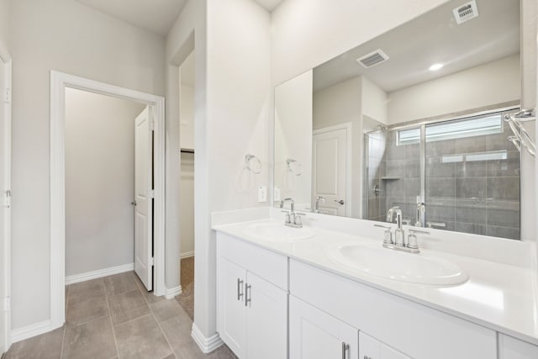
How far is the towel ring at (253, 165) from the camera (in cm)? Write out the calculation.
Endpoints: (253, 154), (253, 173)
True size: about 14.9 cm
Size in the image = 173 - 154 = 19 px
Focal length: about 230 px
Depth = focal length * true size / size in the image = 230 * 14.9 / 19 = 180.4 cm
